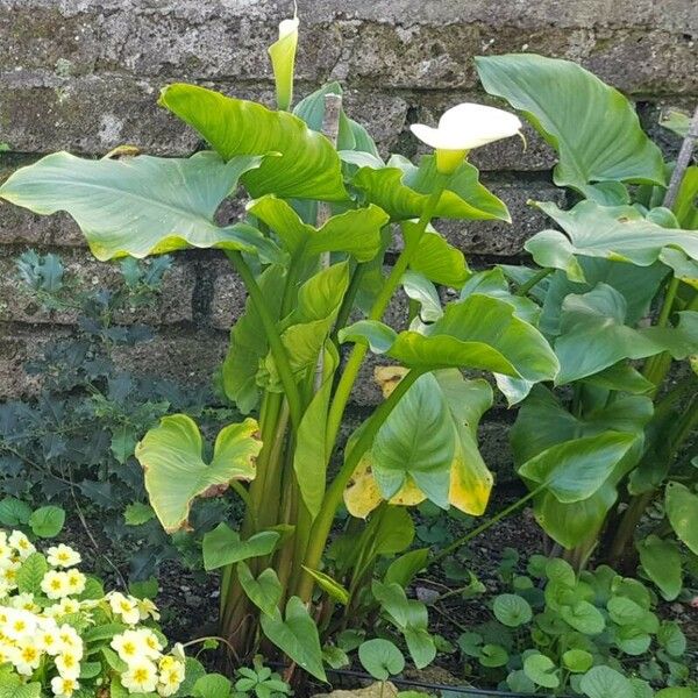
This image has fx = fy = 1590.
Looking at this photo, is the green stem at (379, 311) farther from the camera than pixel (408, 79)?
no
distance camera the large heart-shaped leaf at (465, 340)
2.31 m
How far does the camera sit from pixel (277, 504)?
2.62 m
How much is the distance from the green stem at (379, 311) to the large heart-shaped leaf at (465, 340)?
0.20 m
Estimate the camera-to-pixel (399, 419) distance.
2.48 m
